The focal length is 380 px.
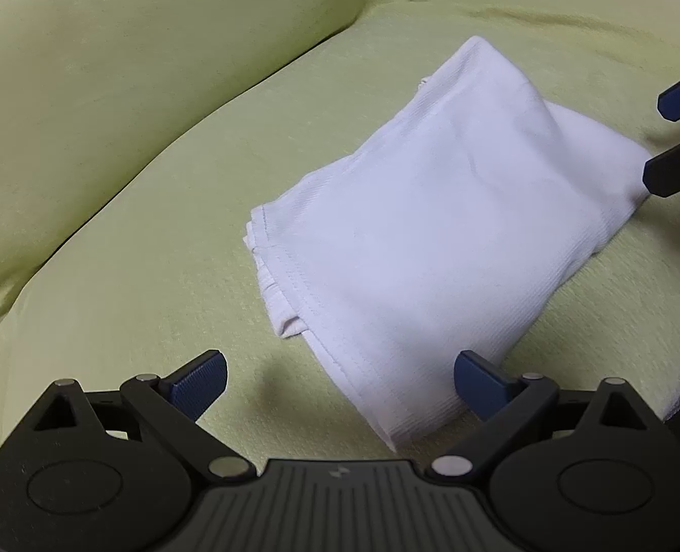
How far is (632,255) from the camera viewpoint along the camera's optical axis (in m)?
0.17

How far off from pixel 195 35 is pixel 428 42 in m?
0.34

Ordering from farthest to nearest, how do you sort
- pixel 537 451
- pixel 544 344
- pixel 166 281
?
1. pixel 166 281
2. pixel 544 344
3. pixel 537 451

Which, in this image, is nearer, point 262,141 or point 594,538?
point 594,538

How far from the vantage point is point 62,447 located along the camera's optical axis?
0.177 ft

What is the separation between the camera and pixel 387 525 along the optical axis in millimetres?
46

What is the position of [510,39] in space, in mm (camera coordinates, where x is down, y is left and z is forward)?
(-281, -203, 354)

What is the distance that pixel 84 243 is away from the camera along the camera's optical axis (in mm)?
534

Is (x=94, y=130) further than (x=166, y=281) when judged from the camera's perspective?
Yes

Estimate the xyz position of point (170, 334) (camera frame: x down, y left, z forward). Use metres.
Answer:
(0.052, 0.148, 0.306)

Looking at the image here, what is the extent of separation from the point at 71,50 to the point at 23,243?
0.38 m

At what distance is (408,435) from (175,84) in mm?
569

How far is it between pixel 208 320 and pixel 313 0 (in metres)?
0.51

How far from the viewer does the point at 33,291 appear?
57.1cm

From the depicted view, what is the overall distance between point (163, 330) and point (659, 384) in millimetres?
363

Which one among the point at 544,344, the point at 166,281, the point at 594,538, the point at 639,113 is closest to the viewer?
the point at 594,538

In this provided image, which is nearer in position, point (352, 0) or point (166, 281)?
point (166, 281)

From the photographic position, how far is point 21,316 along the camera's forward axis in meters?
0.56

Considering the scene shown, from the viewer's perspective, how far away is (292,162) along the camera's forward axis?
14.47 inches

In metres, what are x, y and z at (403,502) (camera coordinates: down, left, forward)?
(0.035, -0.010, 0.051)

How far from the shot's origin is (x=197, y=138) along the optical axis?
519 mm

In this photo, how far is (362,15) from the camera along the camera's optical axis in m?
0.55

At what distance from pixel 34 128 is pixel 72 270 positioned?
24.5 centimetres
